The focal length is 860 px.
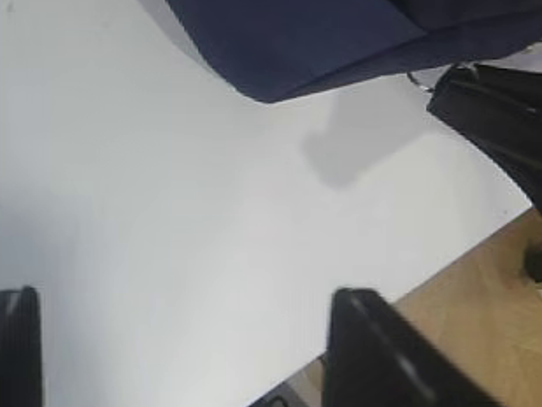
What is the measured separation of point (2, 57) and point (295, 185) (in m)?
0.140

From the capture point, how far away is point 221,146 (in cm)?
36.7

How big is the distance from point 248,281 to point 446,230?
109 millimetres

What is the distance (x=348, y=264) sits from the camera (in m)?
0.403

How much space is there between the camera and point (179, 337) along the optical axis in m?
0.364

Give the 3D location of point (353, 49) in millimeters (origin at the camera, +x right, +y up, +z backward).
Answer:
(25, 46, -260)

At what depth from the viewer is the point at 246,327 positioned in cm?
37.9

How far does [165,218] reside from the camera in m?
0.356

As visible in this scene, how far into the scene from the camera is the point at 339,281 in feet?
1.318

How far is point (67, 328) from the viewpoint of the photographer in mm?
340

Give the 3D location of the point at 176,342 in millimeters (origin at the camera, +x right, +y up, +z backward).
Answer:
(-40, -58, -363)

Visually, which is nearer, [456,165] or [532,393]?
[456,165]

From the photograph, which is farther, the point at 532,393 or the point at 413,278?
the point at 532,393

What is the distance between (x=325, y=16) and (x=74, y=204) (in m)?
0.137

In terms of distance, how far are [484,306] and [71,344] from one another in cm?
128.2

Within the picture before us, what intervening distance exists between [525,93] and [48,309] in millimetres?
195

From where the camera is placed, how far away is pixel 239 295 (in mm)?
376

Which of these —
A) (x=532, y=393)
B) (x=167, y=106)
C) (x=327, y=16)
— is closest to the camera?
(x=327, y=16)

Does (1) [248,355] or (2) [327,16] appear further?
(1) [248,355]

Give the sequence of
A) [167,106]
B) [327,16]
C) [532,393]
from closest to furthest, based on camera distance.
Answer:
[327,16]
[167,106]
[532,393]

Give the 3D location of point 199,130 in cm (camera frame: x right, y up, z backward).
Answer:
(-3.0, 3.0, -36.1)

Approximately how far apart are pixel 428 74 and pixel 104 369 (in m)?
0.192

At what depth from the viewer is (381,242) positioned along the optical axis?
16.20 inches
